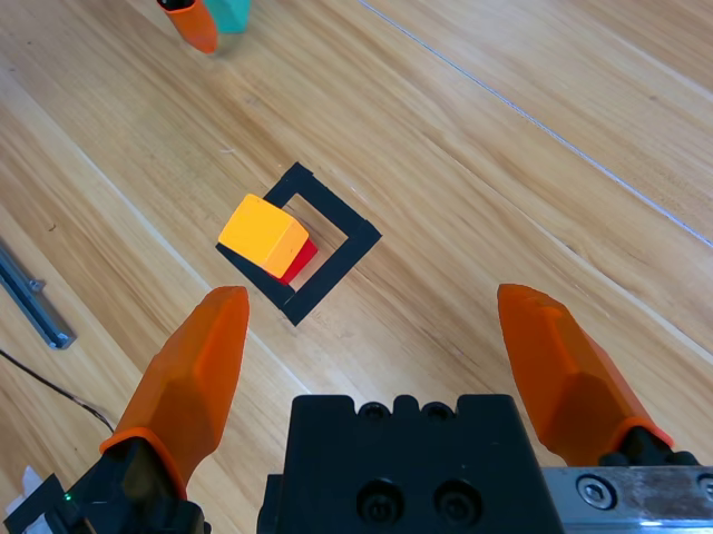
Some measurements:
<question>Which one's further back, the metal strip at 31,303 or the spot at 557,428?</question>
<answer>The more distant is the metal strip at 31,303.</answer>
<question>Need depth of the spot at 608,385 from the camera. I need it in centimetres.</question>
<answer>Maybe 9.6 cm.</answer>
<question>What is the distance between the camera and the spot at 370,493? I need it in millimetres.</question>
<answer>It's roughly 68 mm from the lens.</answer>
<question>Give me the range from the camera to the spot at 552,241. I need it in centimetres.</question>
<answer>Close to 33.5 cm.</answer>
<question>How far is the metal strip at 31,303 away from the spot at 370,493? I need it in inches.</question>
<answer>About 16.6 in apart.</answer>
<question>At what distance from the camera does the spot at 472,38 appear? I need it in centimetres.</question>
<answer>Roughly 37.9 cm.</answer>
